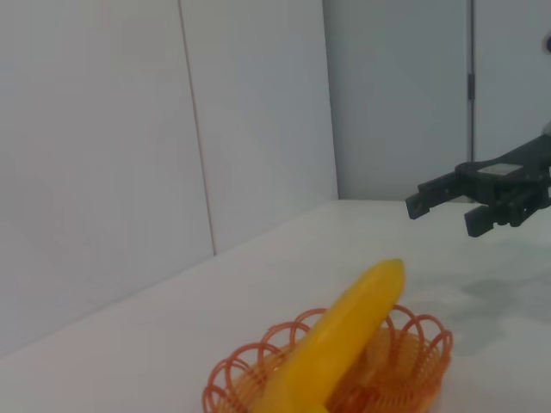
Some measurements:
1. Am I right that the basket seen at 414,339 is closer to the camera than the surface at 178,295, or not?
yes
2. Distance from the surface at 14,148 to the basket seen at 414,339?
15 inches
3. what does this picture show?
A yellow elongated object in an orange basket on a white surface, with a black robot gripper off to the right.
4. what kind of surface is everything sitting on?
A plain white tabletop
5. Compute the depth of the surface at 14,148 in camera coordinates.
19 inches
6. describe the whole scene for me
A long yellow object, rounded at the end, rests in an orange woven-style basket with a looped rim on a white surface. Plain white and grey panels stand behind it. A dark gripper with two fingers reaches in from the right.
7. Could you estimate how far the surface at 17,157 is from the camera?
19 inches
